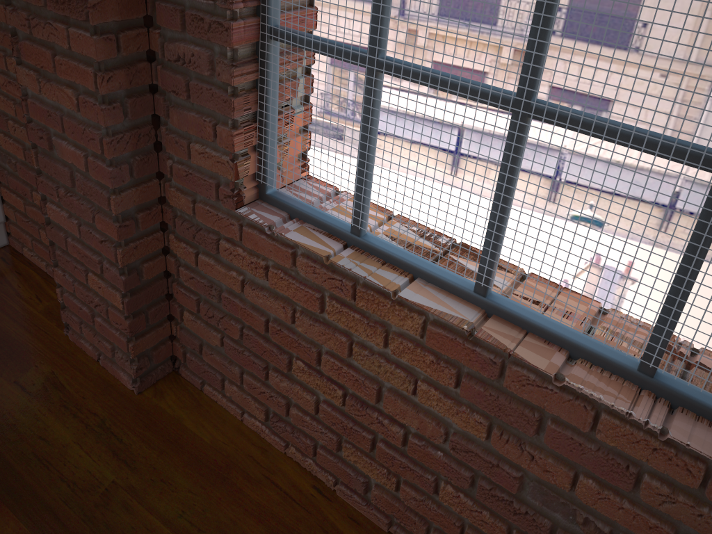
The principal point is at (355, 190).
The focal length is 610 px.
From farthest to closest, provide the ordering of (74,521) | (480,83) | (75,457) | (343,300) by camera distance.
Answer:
(75,457) > (74,521) > (343,300) > (480,83)

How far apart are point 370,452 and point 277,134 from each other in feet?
2.59

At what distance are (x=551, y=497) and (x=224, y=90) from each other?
3.44 feet

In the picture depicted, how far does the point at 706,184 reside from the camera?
4.19 m

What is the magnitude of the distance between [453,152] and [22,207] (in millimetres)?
3426

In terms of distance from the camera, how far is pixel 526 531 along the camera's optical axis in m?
1.23

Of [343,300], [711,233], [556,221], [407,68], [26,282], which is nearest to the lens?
[711,233]

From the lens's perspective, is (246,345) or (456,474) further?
(246,345)

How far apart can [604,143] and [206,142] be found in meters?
3.65

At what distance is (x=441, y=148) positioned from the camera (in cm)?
501

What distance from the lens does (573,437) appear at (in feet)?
3.48

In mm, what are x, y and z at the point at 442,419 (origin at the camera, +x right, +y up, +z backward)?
(179, -474, -1264)

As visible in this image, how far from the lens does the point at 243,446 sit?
168cm

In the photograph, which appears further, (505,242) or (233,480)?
(505,242)

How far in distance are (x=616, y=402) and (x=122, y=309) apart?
126 cm

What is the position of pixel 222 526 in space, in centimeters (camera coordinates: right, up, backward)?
(-32, -81, -148)

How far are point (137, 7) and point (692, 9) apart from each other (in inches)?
144

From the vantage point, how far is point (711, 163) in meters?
0.86

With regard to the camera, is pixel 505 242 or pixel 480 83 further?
pixel 505 242

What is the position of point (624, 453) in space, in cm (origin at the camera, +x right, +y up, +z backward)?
(45, -44, -102)

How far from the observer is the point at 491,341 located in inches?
43.7

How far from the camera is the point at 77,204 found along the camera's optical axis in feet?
5.33

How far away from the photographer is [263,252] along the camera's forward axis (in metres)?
1.42
